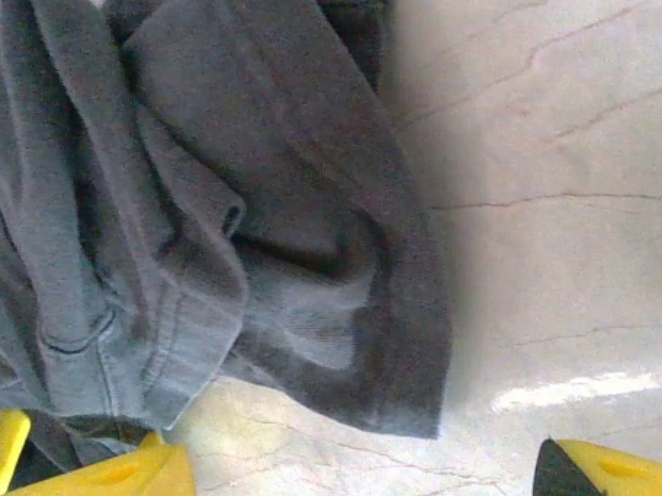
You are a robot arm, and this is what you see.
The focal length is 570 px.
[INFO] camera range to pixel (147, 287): 16.3 centimetres
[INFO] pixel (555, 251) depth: 12.0 centimetres
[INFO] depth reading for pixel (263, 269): 14.0 centimetres
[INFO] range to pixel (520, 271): 12.7 centimetres
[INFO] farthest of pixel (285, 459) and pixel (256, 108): pixel (285, 459)
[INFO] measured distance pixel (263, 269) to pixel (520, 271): 6.1 centimetres
